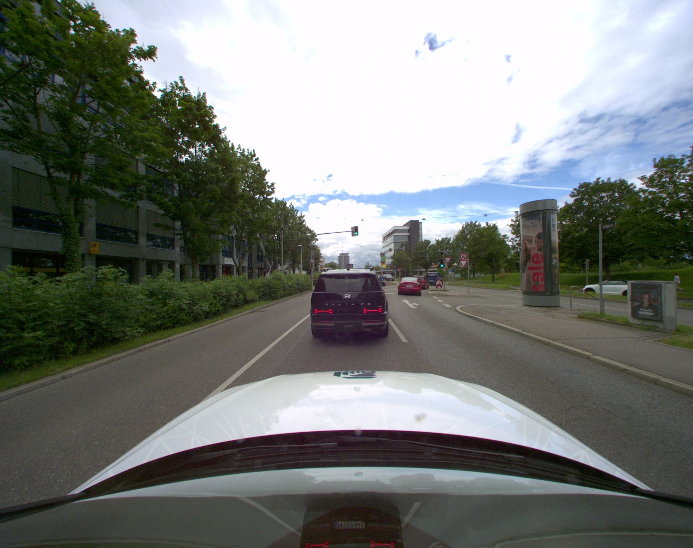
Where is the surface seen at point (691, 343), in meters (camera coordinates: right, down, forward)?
(6.52, 1.35, 4.98)

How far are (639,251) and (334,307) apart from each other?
38332 millimetres

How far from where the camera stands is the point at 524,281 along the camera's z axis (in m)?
12.3

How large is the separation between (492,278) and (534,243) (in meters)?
43.5

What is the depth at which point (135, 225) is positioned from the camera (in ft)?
61.0

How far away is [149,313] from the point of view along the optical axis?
24.1ft

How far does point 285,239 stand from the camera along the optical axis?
144ft

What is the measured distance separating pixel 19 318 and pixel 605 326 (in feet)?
41.2

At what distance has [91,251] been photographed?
49.8ft

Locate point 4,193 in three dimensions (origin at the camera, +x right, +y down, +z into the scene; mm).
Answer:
(-15388, -3442, 11504)

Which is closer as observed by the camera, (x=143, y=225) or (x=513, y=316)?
(x=513, y=316)

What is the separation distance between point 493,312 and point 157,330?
36.9 feet

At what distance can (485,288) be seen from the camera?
3023cm

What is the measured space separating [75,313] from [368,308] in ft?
19.4

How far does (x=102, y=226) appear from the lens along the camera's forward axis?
1615 cm

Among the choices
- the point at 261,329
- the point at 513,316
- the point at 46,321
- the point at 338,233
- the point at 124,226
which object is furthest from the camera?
the point at 338,233

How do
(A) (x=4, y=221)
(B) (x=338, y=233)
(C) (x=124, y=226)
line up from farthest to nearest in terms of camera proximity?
(B) (x=338, y=233)
(C) (x=124, y=226)
(A) (x=4, y=221)

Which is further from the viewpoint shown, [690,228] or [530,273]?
[690,228]

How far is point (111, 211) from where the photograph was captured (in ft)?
54.6

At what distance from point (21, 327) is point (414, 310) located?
10577 mm

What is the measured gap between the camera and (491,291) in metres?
26.0

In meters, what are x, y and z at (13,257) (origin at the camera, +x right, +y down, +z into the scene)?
(-15.33, -0.67, 11.78)

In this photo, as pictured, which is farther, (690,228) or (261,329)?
(690,228)
